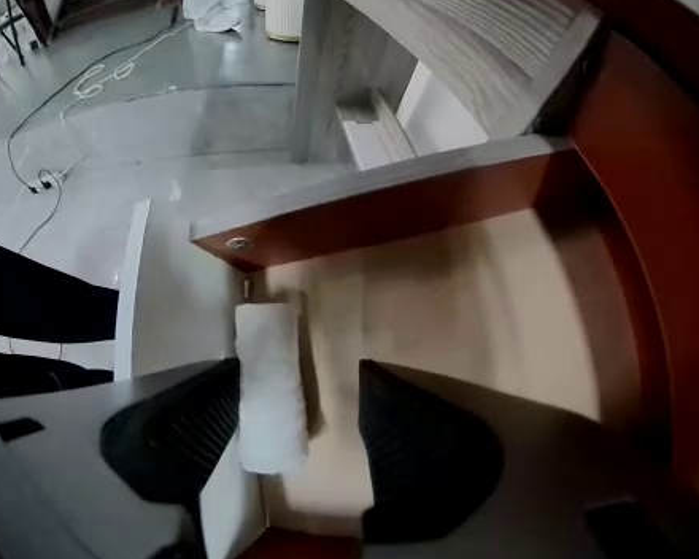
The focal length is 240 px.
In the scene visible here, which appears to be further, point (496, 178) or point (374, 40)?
point (374, 40)

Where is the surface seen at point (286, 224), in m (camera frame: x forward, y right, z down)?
(0.101, -0.027, -0.024)

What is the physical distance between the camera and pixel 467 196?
105mm

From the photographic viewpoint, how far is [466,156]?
0.285ft

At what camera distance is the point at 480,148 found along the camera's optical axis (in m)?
0.087

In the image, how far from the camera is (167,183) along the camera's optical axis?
667 mm

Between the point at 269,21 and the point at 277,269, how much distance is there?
1.219m

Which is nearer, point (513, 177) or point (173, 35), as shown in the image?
point (513, 177)

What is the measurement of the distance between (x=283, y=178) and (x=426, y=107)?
57.1 cm

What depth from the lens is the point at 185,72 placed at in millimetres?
510

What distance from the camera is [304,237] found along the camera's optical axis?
0.381ft

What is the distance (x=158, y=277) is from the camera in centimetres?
8.0

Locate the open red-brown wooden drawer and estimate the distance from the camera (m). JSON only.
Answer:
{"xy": [423, 204], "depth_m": 0.106}

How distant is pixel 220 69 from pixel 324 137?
45.6 centimetres

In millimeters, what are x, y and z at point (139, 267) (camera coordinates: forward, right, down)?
(70, -79, -2)

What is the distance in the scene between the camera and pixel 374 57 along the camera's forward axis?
1.673ft

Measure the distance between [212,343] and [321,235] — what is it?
0.081 meters

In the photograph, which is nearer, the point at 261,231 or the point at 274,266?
the point at 261,231

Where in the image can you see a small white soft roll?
(267, 388)
